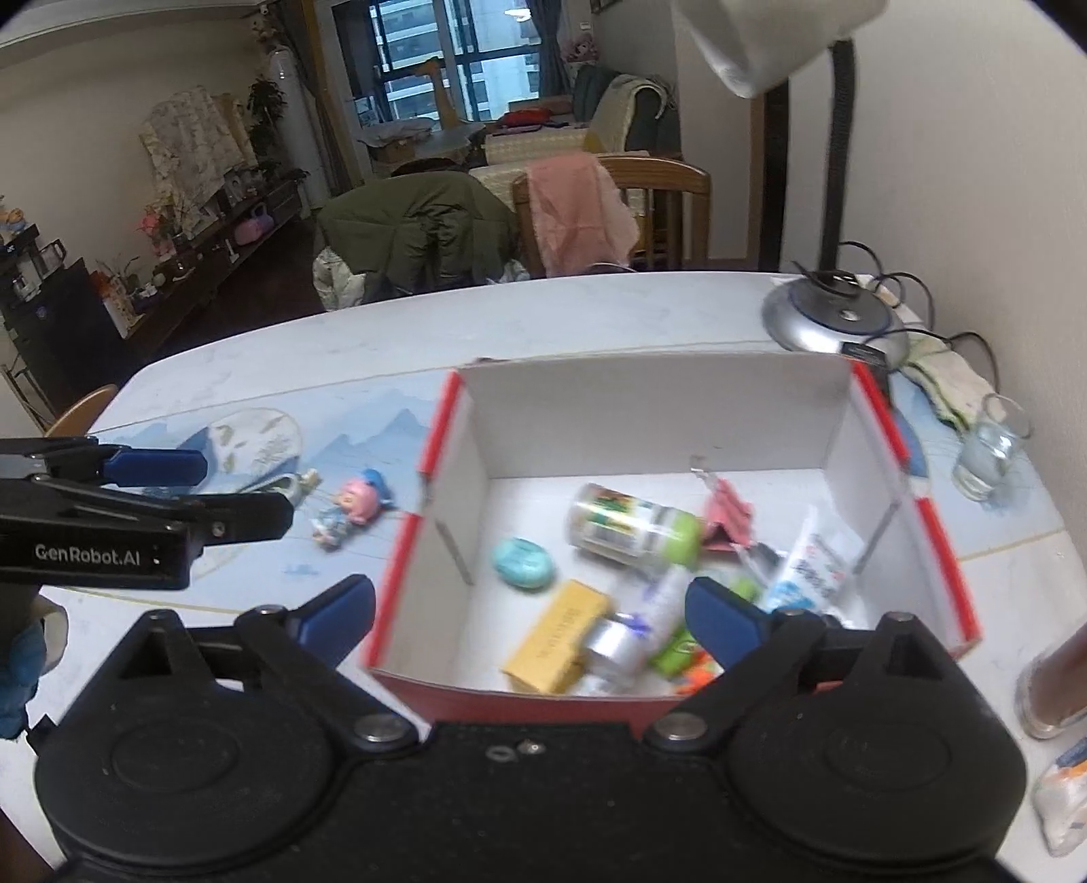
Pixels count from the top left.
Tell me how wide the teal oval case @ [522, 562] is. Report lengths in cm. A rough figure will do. 4cm
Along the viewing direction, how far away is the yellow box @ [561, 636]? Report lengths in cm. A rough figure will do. 27cm
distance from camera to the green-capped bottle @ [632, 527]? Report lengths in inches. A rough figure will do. 12in
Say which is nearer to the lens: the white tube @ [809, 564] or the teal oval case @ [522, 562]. the white tube
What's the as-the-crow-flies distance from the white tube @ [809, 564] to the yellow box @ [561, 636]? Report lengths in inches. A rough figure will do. 6in
